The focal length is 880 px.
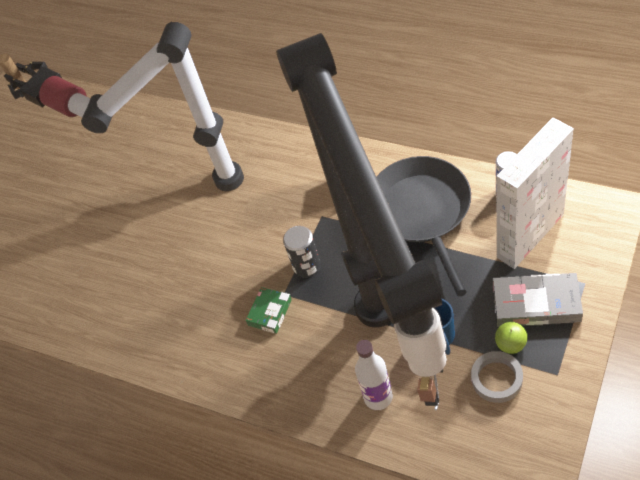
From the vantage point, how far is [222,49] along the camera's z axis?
3.743 m

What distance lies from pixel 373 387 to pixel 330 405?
0.154 metres

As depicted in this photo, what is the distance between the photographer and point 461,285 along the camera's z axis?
184.6 centimetres

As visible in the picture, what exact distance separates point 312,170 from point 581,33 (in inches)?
69.66

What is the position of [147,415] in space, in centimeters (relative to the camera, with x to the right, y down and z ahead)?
(-56.1, 57.1, 285.4)

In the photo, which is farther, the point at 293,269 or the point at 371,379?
the point at 293,269

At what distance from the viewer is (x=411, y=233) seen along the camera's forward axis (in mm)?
2020

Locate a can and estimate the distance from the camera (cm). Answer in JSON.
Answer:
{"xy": [301, 251], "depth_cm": 191.3}

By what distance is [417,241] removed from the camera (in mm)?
1991

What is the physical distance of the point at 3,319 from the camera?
82.10 inches

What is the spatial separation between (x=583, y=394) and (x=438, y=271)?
1.347 feet

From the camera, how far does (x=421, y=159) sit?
2.089 metres

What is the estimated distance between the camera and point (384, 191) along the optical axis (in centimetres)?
209.2

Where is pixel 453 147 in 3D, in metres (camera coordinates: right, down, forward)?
(0.494, -0.343, 3.247)

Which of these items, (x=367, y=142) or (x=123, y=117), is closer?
(x=367, y=142)

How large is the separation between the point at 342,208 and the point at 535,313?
0.494 meters

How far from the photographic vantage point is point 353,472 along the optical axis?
263.5 cm
